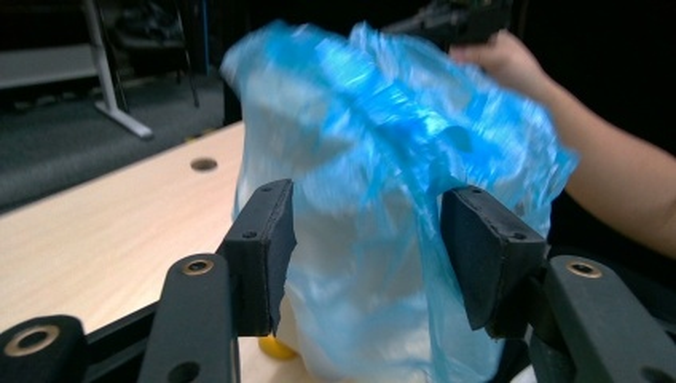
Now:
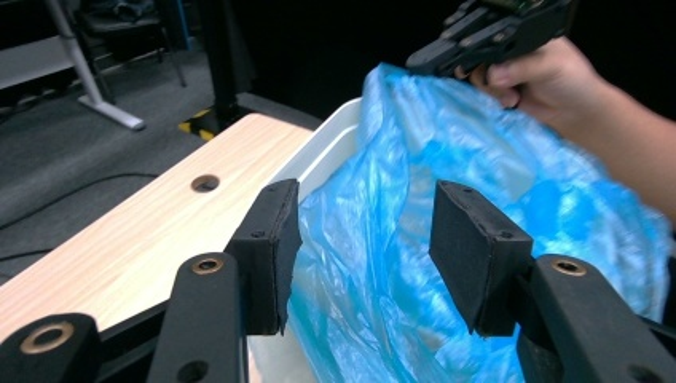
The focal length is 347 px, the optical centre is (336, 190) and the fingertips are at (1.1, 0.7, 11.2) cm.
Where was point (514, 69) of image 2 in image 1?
[469, 53]
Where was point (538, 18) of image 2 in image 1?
[487, 12]
